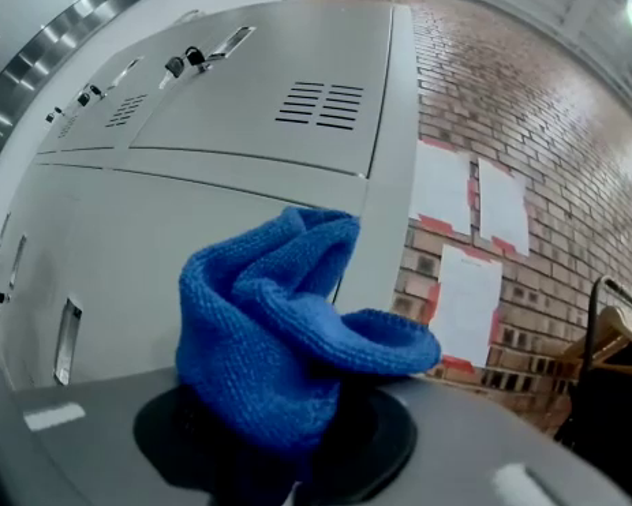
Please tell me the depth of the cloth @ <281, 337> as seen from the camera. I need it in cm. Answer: ~6.0 centimeters
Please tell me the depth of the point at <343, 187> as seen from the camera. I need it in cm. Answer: ~13.4 centimeters
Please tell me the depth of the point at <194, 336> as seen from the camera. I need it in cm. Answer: ~5.7 centimeters
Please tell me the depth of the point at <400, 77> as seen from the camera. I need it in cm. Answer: ~16.4 centimeters
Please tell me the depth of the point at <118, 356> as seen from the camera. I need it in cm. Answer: ~10.8 centimeters
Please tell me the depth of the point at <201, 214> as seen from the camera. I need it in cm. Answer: ~13.4 centimeters
